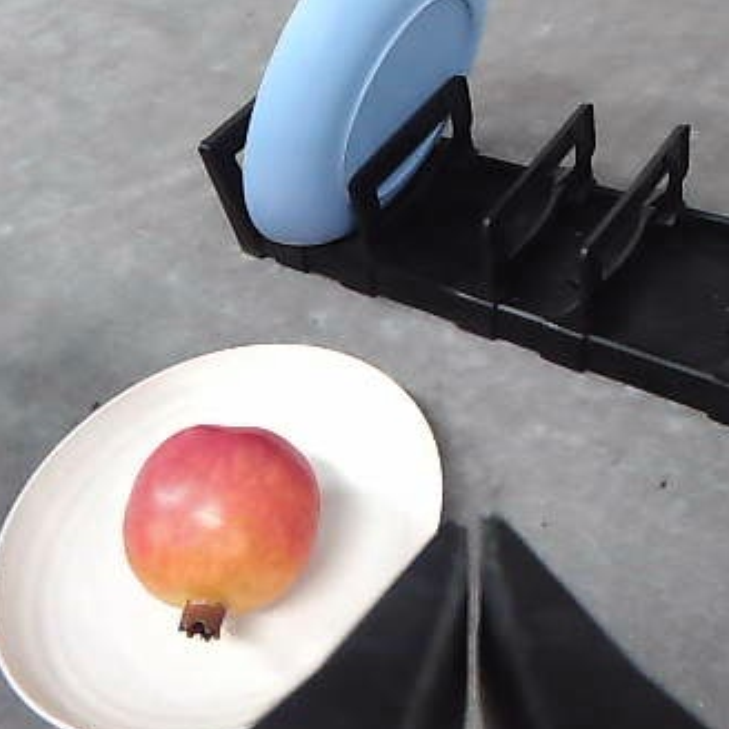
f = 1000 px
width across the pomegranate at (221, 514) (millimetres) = 79
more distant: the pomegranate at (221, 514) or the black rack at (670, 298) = black rack
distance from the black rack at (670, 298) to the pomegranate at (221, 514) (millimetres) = 249
